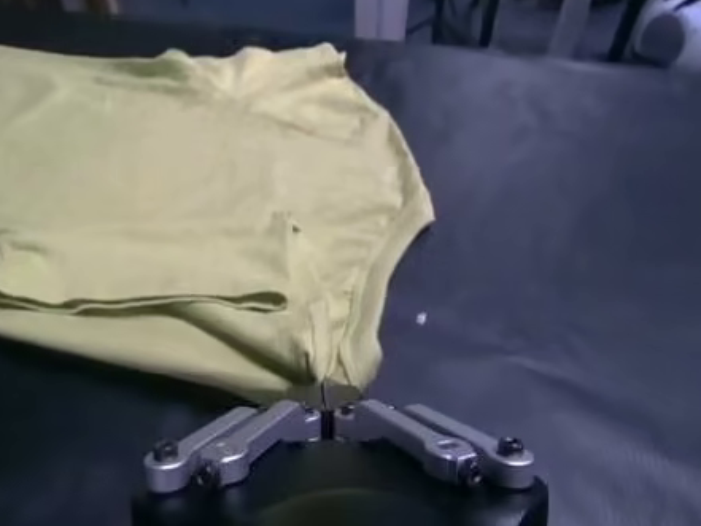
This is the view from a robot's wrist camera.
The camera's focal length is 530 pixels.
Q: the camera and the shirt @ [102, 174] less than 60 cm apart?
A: yes
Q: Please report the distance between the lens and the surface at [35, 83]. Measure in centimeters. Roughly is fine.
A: Estimated at 45 cm.
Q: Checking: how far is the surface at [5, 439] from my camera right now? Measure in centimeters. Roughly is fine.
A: I'd estimate 23 cm.
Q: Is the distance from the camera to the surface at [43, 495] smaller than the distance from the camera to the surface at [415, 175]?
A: yes
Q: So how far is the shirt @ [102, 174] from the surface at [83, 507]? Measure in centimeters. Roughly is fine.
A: Best guess: 23 cm.
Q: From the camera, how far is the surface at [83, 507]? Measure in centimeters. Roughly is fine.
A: Depth: 21 cm.
